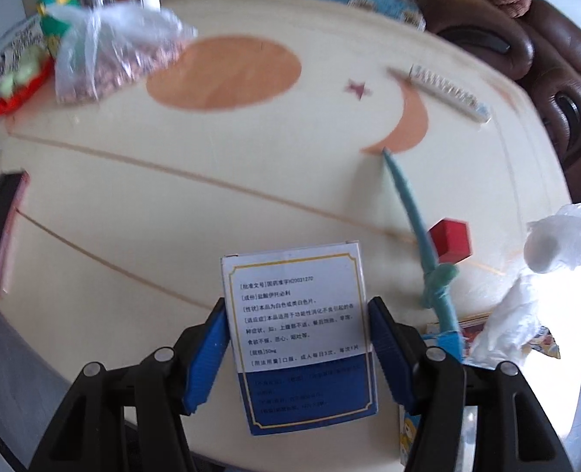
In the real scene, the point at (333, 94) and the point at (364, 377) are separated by 29.2 cm, point to point.
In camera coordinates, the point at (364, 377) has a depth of 10.3 cm.
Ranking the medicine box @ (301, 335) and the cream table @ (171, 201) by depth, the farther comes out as the cream table.
